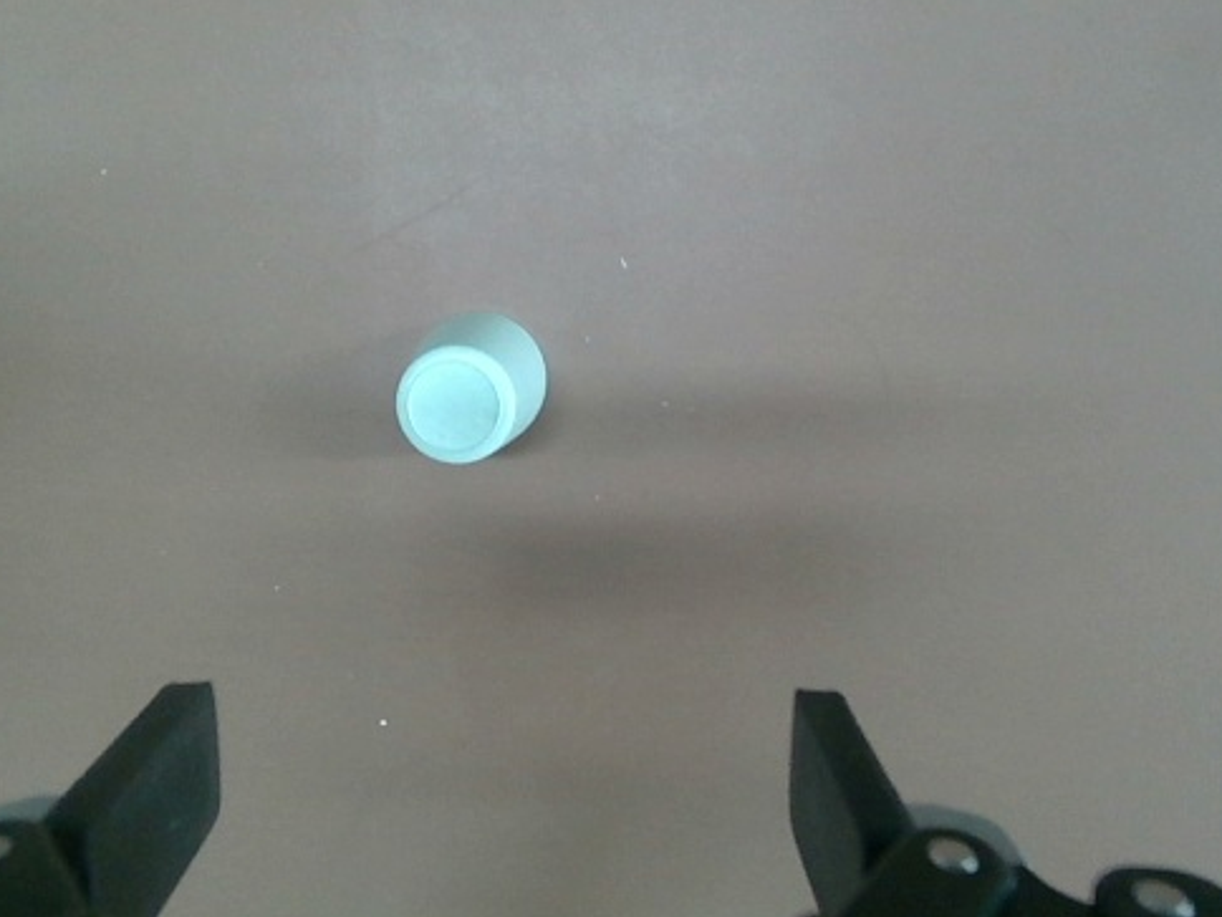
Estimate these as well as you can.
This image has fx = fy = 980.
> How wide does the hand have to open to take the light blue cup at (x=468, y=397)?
Probably around 6.3cm.
